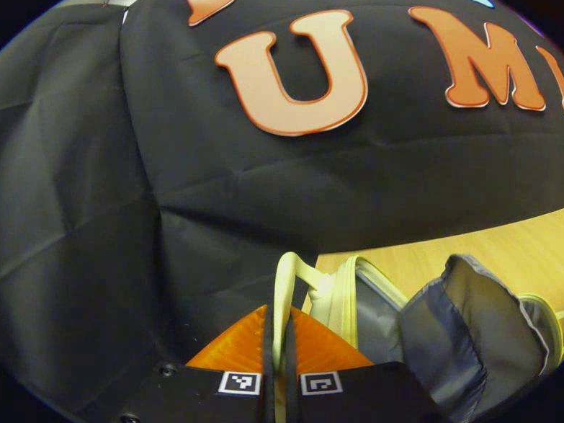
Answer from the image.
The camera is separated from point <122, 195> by 544 mm.
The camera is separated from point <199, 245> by 690 mm.
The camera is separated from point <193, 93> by 514 mm.
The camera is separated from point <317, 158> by 537 mm.
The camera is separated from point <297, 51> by 403 mm.
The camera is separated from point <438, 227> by 553 mm.
